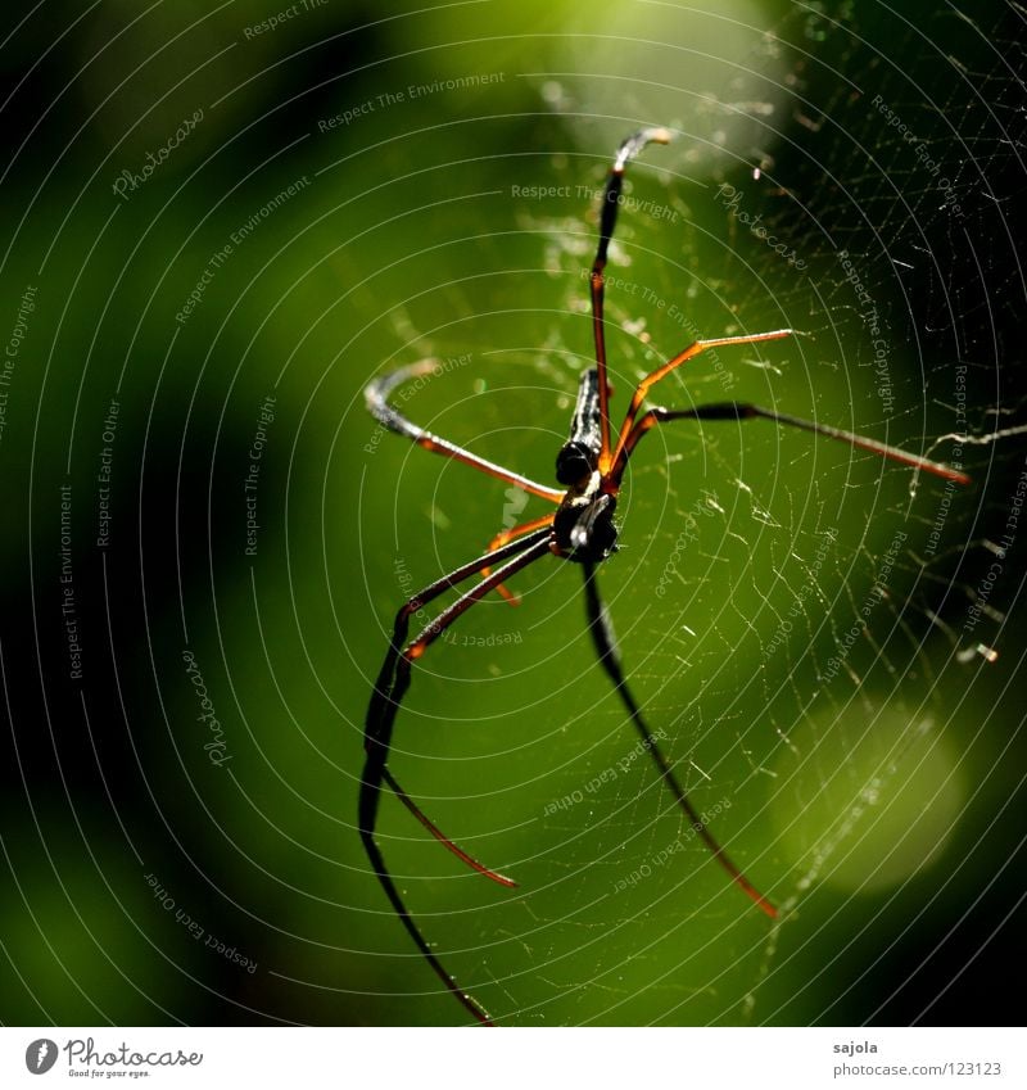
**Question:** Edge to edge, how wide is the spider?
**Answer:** 0.075m

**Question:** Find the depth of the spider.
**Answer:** 0.178m

